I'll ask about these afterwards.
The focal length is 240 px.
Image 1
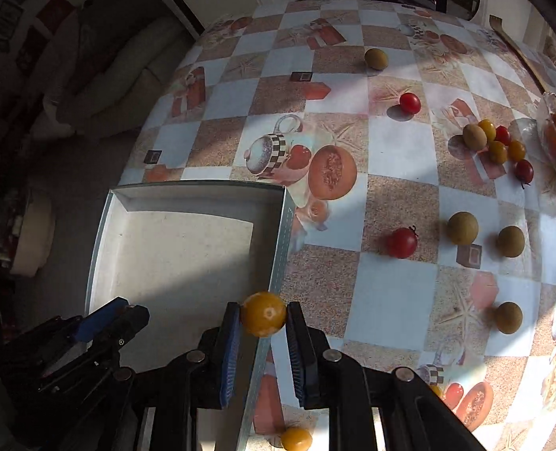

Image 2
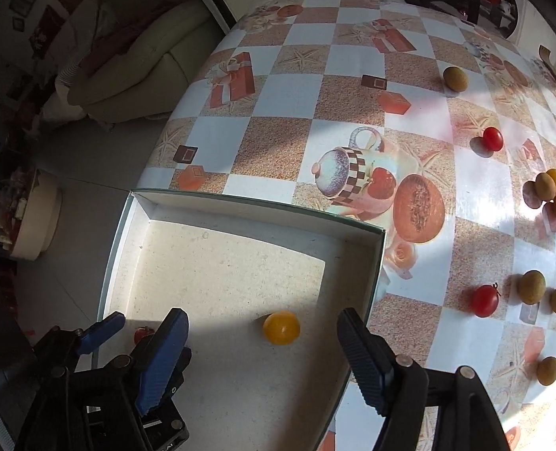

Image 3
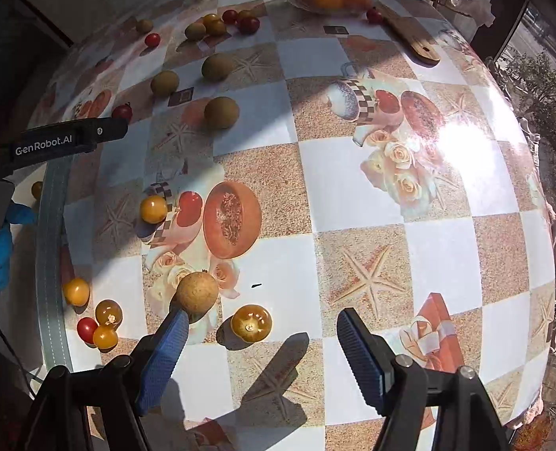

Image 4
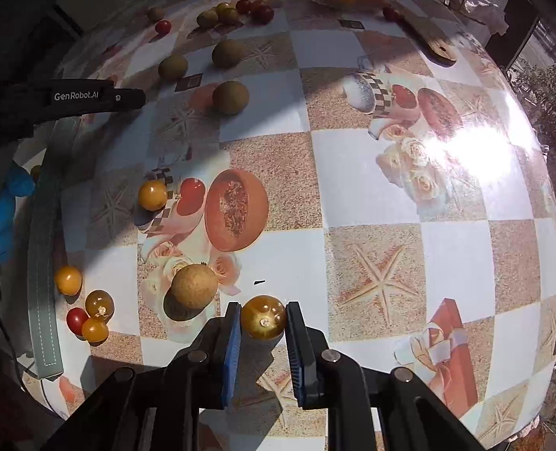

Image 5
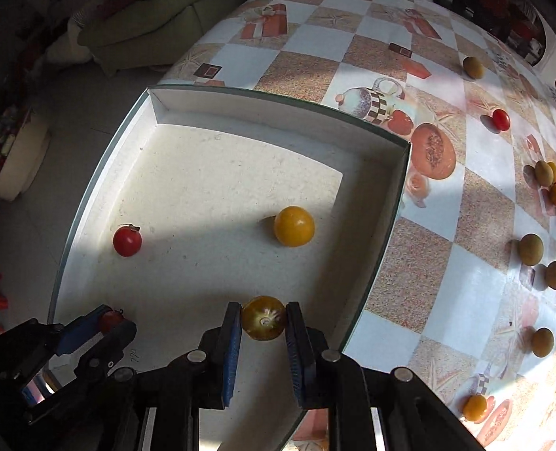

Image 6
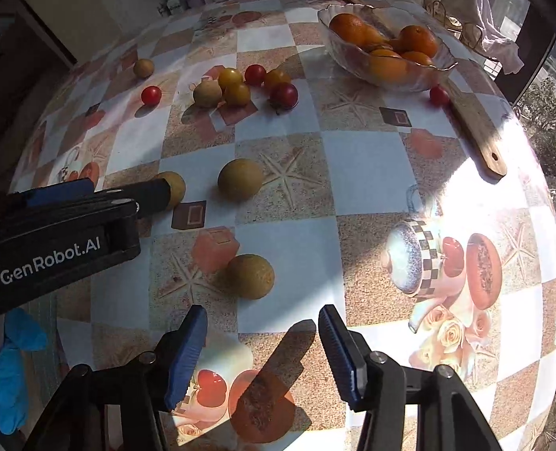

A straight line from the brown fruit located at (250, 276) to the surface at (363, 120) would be 14 cm long.
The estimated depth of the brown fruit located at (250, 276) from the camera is 12 cm.
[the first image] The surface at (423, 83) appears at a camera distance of 20 cm.
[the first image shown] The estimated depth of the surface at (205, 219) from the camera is 22 cm.
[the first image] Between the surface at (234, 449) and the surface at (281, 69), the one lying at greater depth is the surface at (281, 69).
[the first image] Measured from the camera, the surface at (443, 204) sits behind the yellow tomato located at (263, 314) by 6 cm.
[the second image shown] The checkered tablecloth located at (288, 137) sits 21 cm from the camera.
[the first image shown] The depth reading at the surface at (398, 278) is 16 cm.
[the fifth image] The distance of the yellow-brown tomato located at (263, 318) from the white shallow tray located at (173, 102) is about 19 cm.
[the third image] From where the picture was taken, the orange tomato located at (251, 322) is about 13 cm away.
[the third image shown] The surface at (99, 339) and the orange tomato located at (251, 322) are 13 cm apart.
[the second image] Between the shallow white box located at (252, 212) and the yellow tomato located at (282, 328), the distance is 8 cm.
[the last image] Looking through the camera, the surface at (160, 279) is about 15 cm away.
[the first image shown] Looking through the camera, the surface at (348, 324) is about 16 cm away.
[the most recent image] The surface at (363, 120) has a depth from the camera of 17 cm.
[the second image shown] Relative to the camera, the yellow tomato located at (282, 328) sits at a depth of 14 cm.
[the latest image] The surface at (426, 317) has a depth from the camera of 12 cm.
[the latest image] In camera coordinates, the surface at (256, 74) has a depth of 18 cm.
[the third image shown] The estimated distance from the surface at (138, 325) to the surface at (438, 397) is 19 cm.
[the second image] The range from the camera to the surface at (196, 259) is 19 cm.
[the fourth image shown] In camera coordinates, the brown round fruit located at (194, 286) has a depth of 12 cm.
